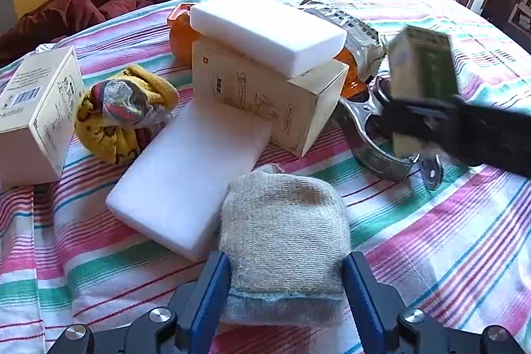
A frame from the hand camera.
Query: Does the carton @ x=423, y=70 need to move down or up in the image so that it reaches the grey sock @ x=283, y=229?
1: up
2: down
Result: 2
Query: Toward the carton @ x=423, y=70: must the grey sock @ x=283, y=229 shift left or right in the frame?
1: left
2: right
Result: 2
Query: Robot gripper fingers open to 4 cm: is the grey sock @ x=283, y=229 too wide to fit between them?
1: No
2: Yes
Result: 2
